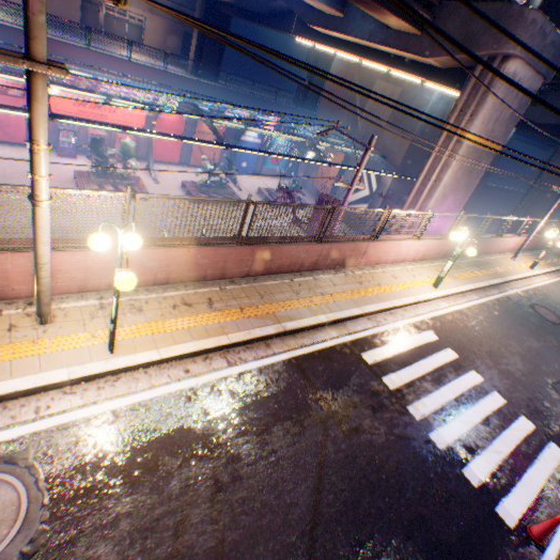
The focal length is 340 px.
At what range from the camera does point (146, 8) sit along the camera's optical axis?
126 feet

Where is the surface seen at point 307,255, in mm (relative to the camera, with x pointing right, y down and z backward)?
(824, -724, -9862)

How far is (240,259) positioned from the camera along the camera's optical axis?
8.62 meters

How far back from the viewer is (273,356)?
752 centimetres

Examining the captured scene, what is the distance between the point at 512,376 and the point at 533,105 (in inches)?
851

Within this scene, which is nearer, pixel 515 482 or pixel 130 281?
pixel 130 281

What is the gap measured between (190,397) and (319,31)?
2221cm

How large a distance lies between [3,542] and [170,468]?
1808mm

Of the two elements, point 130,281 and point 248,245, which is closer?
point 130,281

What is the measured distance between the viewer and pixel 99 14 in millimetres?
36900

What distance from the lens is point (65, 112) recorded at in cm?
2382

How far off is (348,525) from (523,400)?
6530mm

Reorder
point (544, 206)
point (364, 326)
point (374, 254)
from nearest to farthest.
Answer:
point (364, 326)
point (374, 254)
point (544, 206)

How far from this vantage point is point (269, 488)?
17.6ft

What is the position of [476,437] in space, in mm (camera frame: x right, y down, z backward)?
(4270, 3392, -7362)

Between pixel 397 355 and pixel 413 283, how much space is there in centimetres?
404

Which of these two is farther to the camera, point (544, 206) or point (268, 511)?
point (544, 206)

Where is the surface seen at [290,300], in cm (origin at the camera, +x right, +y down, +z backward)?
(30, 51, -893)

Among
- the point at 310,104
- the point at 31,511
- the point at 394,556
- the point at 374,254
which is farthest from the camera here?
the point at 310,104

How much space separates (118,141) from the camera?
26.4m

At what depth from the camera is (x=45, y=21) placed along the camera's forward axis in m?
3.83

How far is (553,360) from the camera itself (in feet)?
36.2

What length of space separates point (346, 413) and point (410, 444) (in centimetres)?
137
